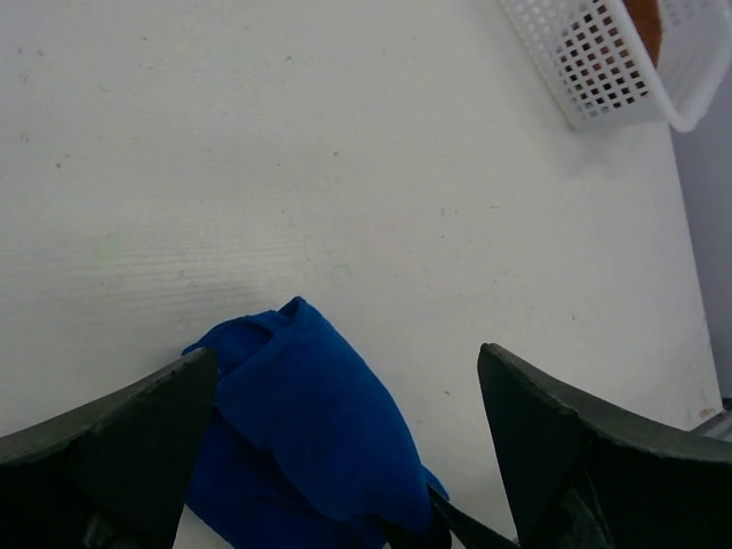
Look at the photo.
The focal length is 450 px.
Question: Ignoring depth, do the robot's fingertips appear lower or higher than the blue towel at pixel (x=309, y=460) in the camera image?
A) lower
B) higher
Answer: B)

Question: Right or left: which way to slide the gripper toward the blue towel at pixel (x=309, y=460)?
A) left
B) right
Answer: A)

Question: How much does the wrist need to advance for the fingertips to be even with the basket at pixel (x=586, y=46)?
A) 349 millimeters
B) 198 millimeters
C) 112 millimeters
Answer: A)

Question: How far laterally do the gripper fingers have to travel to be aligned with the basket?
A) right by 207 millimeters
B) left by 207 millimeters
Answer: A)

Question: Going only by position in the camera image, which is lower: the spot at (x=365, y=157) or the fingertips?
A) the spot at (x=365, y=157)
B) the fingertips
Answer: B)

